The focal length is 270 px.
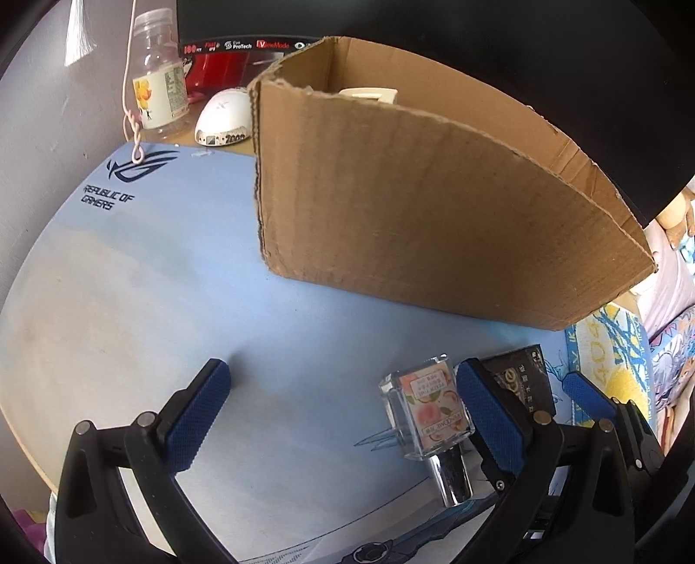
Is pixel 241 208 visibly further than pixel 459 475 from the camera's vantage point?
Yes

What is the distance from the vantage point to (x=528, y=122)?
0.515 ft

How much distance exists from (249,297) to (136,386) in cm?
8.1

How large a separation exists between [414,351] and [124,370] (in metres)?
0.159

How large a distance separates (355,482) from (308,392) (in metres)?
0.050

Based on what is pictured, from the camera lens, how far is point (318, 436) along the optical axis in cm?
10.8

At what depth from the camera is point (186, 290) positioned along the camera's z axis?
0.433 feet

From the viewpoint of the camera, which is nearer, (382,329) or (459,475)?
(459,475)

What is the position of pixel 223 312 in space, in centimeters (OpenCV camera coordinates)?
(-6.3, 1.4, 13.1)

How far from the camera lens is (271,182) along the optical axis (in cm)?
9.0

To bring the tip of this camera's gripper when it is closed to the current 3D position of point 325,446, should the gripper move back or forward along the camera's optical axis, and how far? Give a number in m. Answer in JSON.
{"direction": "back", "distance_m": 0.024}

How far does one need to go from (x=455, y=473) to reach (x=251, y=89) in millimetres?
170

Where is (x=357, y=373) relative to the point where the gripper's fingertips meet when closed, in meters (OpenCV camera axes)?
(0.007, 0.009, -0.003)

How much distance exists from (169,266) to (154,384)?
7.1cm

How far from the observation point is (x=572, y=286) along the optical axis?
10.3 cm

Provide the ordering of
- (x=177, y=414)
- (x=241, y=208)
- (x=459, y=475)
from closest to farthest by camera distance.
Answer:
(x=177, y=414) < (x=459, y=475) < (x=241, y=208)

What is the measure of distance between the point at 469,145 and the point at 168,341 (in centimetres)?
15.3

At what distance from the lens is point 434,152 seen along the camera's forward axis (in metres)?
0.066

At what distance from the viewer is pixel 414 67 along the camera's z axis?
146 millimetres

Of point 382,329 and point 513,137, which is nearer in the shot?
point 382,329

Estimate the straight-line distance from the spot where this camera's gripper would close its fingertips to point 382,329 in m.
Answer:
0.026

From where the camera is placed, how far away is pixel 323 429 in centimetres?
11.1

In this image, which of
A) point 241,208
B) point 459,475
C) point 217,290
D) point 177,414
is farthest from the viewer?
point 241,208

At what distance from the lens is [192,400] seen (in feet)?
0.245

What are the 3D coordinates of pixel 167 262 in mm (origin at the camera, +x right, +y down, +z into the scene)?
(-107, -13, 138)

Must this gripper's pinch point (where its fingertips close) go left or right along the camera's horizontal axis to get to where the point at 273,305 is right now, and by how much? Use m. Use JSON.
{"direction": "left", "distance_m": 0.037}

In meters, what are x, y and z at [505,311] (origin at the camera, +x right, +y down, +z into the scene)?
(0.095, 0.016, 0.138)
